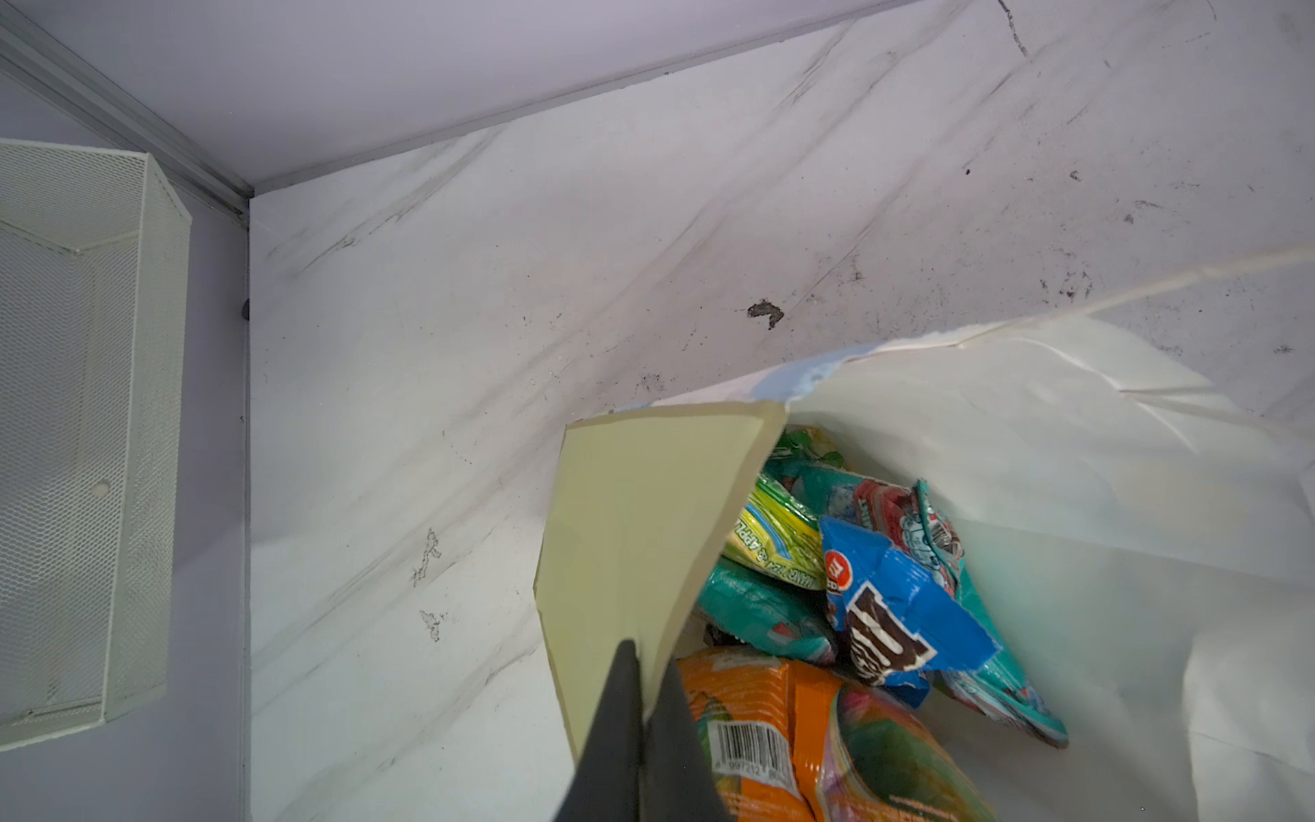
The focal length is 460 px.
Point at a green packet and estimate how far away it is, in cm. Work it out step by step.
Pixel: (774, 540)
Opposite edges: (769, 575), (804, 506)
Size in pixels = sqrt((804 - 769)^2 + (575 - 506)^2) = 77 px
Actual size ≈ 3.3 cm
Depth = focal length * actual size / size in pixels = 460 * 3.3 / 77 = 19.7 cm
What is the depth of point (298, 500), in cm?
44.7
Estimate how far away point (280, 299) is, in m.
0.498
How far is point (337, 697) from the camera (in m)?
0.404
